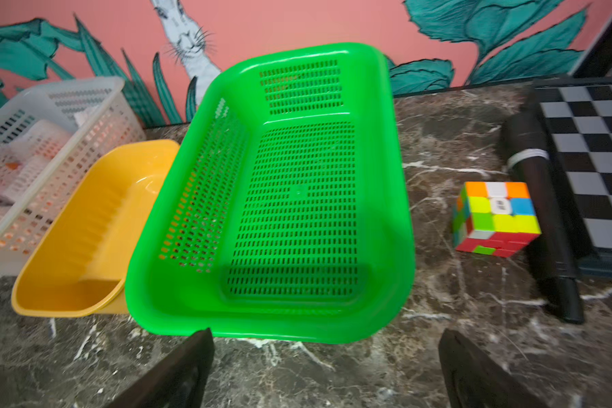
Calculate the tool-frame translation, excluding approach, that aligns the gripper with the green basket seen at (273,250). 0.069 m left; 0.093 m down
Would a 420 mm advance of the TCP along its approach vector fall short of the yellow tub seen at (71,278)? no
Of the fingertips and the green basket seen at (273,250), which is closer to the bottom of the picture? the fingertips
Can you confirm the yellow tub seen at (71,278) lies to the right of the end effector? no
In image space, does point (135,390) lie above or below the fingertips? below
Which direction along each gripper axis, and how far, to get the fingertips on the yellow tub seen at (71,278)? 0.359 m left; 0.137 m down; 0.183 m forward
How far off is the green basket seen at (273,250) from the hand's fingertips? 0.221 m
